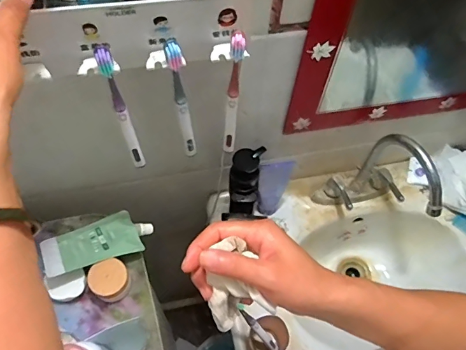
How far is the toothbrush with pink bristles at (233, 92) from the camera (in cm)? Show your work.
Endpoints: (240, 30), (231, 152)
Physical span ≈ 13.8 cm
Apparent span = √((240 - 231)² + (152 - 30)²) = 122 px
Focal length ≈ 410 px
Distance = focal length × physical span / apparent span = 410 × 13.8 / 122 = 46.4 cm
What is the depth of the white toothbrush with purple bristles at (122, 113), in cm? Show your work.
Endpoints: (99, 44), (140, 167)
Physical span ≈ 14.0 cm
Apparent span = √((140 - 99)² + (167 - 44)²) = 130 px
Distance = focal length × physical span / apparent span = 410 × 14.0 / 130 = 44.2 cm
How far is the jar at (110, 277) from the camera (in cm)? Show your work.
Endpoints: (109, 258), (109, 302)
Physical span ≈ 6.4 cm
Apparent span = 302 - 258 = 44 px
Distance = focal length × physical span / apparent span = 410 × 6.4 / 44 = 59.6 cm
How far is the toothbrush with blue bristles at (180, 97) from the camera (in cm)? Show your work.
Endpoints: (170, 37), (195, 154)
Physical span ≈ 13.2 cm
Apparent span = √((195 - 170)² + (154 - 37)²) = 120 px
Distance = focal length × physical span / apparent span = 410 × 13.2 / 120 = 45.1 cm
